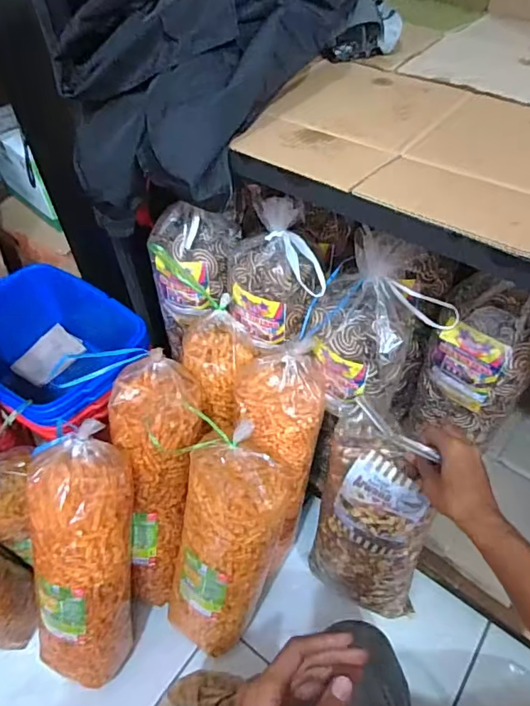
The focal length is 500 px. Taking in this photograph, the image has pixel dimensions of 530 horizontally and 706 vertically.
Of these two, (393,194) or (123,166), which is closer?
(393,194)

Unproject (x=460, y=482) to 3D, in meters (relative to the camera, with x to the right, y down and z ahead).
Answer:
(0.233, 0.155, 0.596)

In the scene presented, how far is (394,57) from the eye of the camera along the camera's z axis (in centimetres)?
77.4

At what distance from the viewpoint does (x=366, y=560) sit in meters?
0.81

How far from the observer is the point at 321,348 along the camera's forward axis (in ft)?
2.45

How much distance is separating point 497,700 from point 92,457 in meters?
0.78

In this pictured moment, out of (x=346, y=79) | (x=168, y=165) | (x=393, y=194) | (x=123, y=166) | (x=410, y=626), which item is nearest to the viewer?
(x=393, y=194)

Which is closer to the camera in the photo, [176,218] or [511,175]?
[511,175]

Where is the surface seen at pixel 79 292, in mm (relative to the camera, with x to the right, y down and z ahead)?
(-467, -153, 1259)

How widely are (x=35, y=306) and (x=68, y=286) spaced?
9.6cm

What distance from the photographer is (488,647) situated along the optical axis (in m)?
0.88

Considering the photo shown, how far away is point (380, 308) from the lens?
70.0cm

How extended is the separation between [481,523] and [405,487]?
0.14 m

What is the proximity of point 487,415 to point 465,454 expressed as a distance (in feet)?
0.90

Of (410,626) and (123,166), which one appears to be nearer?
(123,166)

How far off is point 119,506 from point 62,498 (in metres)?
0.08

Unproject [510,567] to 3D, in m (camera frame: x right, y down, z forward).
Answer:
(0.254, 0.222, 0.515)

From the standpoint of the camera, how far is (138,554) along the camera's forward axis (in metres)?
0.85

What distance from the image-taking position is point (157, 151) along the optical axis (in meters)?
0.59

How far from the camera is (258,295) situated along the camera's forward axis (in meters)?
0.79

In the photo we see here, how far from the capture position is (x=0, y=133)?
3.986ft

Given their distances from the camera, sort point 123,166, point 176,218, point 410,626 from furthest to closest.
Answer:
1. point 410,626
2. point 176,218
3. point 123,166

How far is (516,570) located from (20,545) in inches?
31.07
